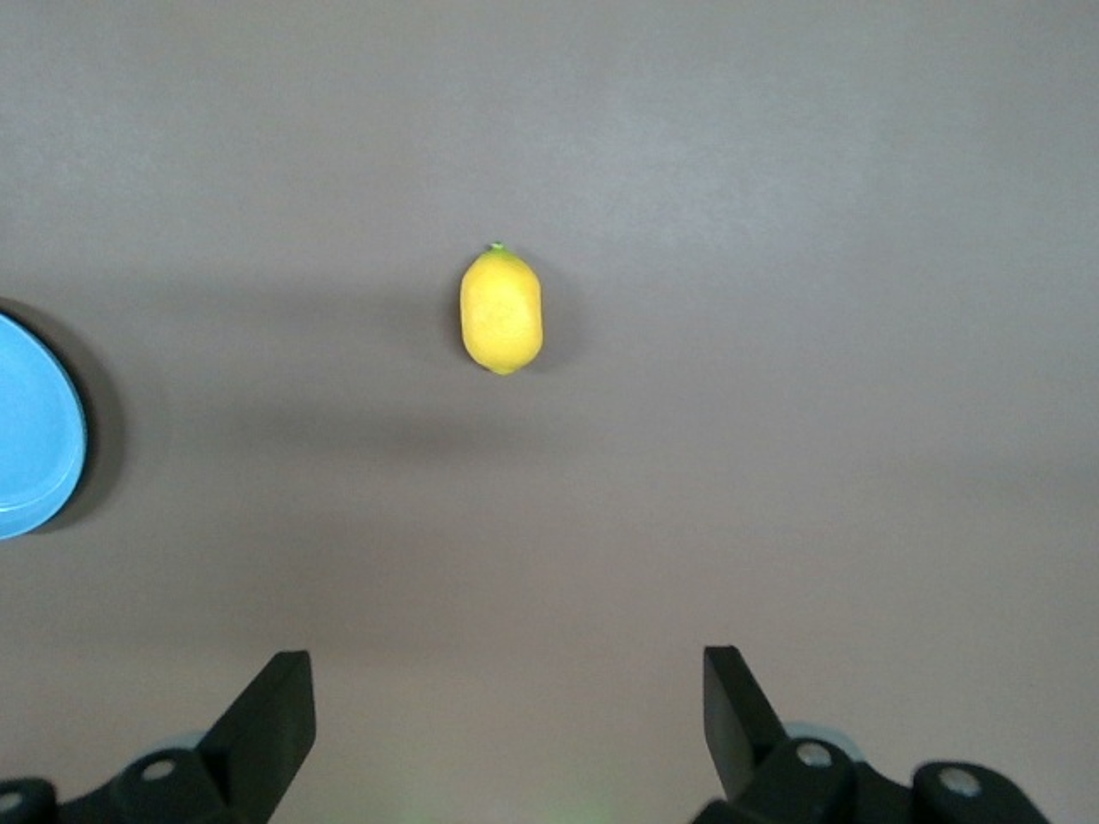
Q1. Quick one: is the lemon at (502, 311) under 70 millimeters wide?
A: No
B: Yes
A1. B

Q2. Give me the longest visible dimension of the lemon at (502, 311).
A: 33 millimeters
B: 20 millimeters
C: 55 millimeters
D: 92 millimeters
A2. D

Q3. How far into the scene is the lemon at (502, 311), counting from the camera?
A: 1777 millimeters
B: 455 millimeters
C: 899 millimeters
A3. B

